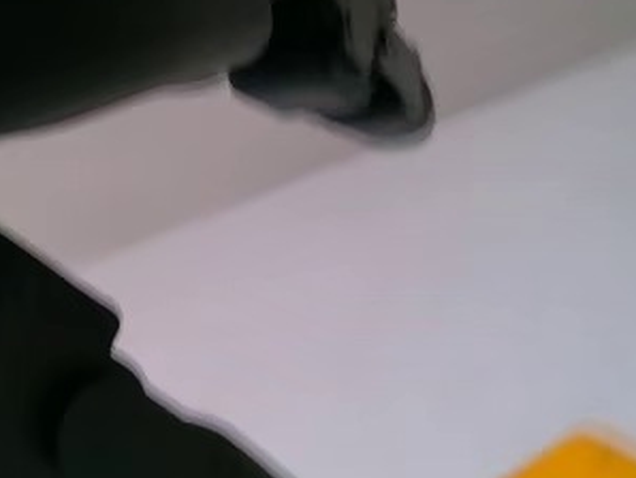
distance camera the surface at 462,107
(in meters) Digits only.
0.550
distance from the surface at 451,372 to the surface at 549,220, in meters? Digits only.
0.101
How far into the scene is the surface at 451,372, counting from the camera, in meters? Digits only.
0.353
What's the camera's distance to the surface at 523,417, in meters? Digits only.
0.320
At what distance from the camera does the surface at 133,229 appear, in meters? Digits only.
0.597
Determine whether the surface at 77,231 is positioned farther from the camera than the surface at 549,220. Return a boolean.
True
